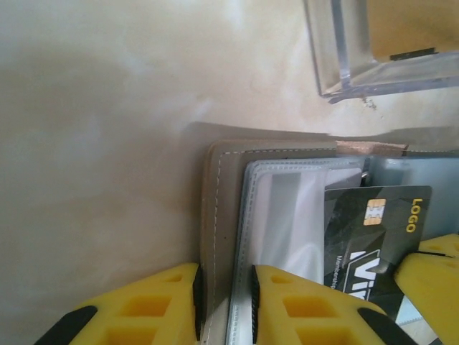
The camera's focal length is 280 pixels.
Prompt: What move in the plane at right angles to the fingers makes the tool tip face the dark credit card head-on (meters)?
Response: 0.058m right / 0.006m up

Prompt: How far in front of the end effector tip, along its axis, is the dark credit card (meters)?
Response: approx. 0.023m

